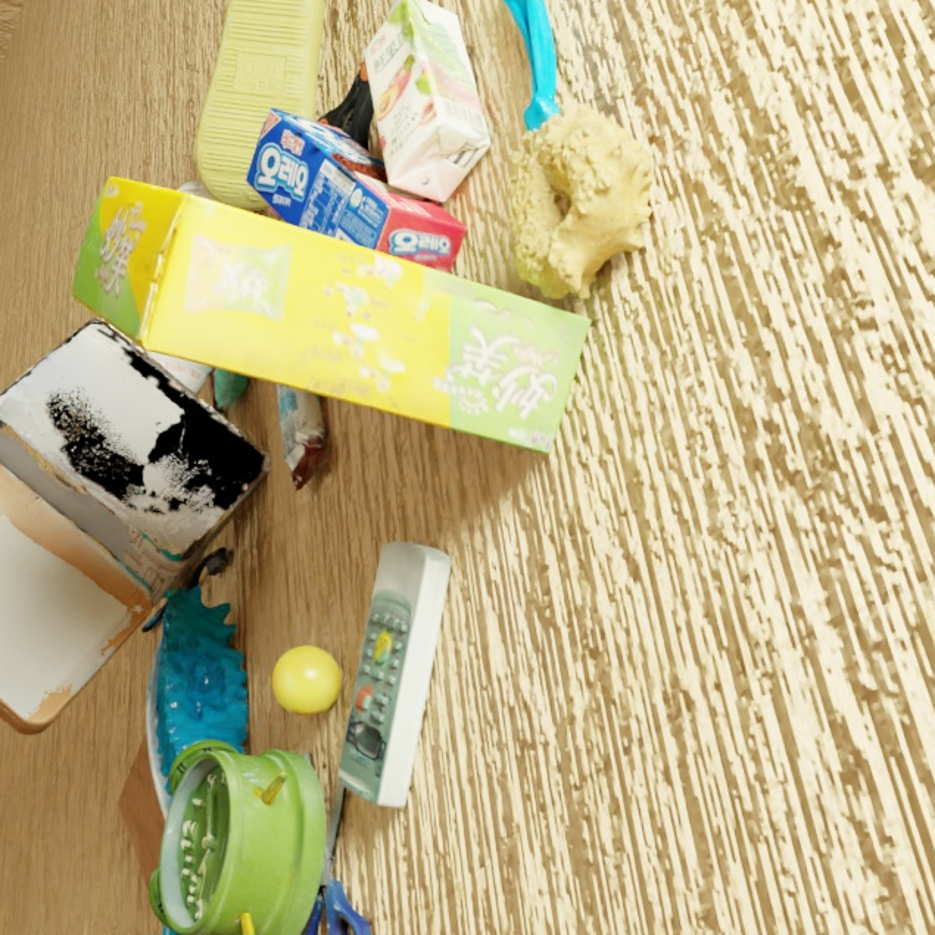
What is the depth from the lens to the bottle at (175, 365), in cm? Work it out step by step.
Edges: (188, 181), (194, 396)
Actual span across the line of sight ≈ 17.5 cm
Span in pixels = √((194 - 188)² + (396 - 181)²) = 215 px
Focal length ≈ 1350 px
Depth = focal length × actual span / span in pixels = 1350 × 17.5 / 215 = 109.9 cm
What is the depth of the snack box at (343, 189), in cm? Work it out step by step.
Edges: (251, 159), (464, 230)
Actual span across the line of sight ≈ 14.0 cm
Span in pixels = √((464 - 251)² + (230 - 159)²) = 225 px
Depth = focal length × actual span / span in pixels = 1350 × 14.0 / 225 = 84.0 cm
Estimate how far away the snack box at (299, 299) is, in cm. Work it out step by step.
Edges: (83, 247), (570, 391)
Actual span across the line of sight ≈ 24.6 cm
Span in pixels = √((570 - 83)² + (391 - 247)²) = 508 px
Depth = focal length × actual span / span in pixels = 1350 × 24.6 / 508 = 65.4 cm
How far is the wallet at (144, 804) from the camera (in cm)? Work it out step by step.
Edges: (142, 746), (145, 878)
Actual span across the line of sight ≈ 9.9 cm
Span in pixels = √((145 - 142)² + (878 - 746)²) = 132 px
Depth = focal length × actual span / span in pixels = 1350 × 9.9 / 132 = 101.2 cm
